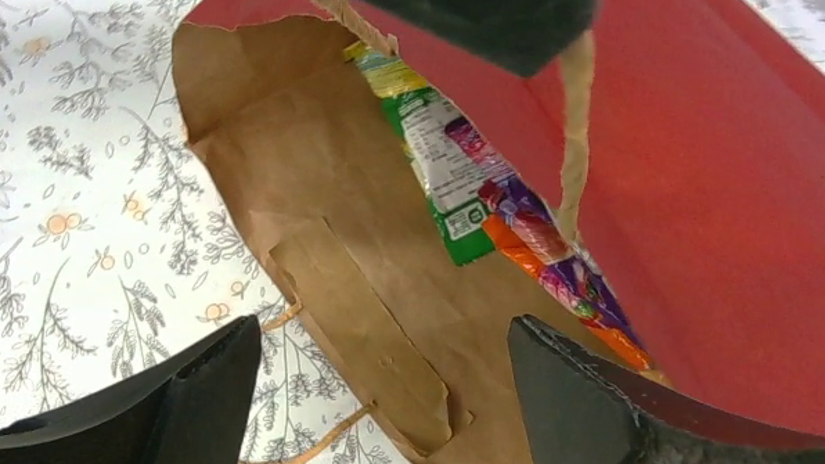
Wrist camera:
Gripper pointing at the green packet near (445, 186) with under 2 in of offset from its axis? No
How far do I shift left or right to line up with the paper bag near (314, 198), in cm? left by 5
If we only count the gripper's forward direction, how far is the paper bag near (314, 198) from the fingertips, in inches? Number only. 7
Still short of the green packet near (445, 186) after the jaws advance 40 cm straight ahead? No
